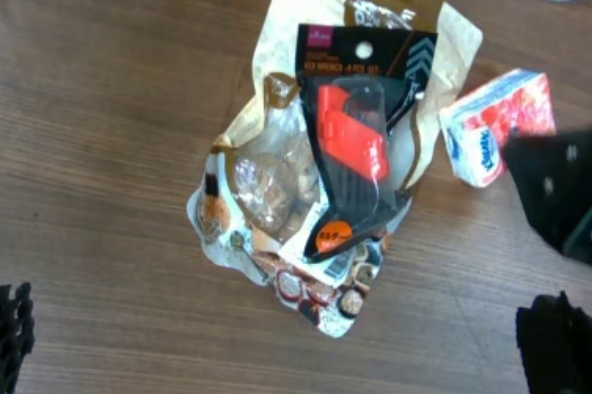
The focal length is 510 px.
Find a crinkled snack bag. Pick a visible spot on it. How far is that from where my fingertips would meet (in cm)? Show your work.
Where the fingertips would meet: at (265, 326), depth ≈ 9.5 cm
Crinkled snack bag: at (278, 190), depth ≈ 29.0 cm
Forward = object depth − fingertip depth = 29.0 − 9.5 = 19.5 cm
Right of the fingertips ≈ 0.5 cm
Down from the fingertips ≈ -0.8 cm
Distance = √(forward² + right² + down²) = √(19.5² + 0.5² + (-0.8)²) = 19.5 cm
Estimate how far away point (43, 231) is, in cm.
29.1
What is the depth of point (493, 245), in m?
0.360
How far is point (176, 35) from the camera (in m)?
0.313
